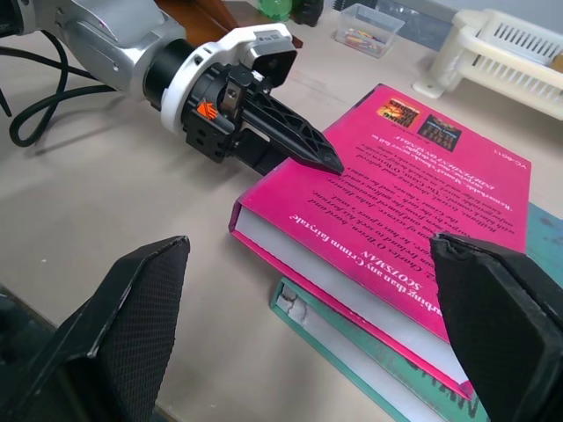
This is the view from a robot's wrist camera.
(1) Give the depth of the surface at [299, 120] relative to the camera.
Solution: 22.1 centimeters.
(2) Less than 24 centimeters from the camera: is that where the surface at [215, 405] is? Answer yes or no.
Solution: Yes.
(3) Could you check if the surface at [76, 33] is closer to the camera than 9 centimeters? Answer yes or no.
Solution: No.
(4) which is nearer, the surface at [468, 55] or the surface at [29, 203]
Solution: The surface at [29, 203].
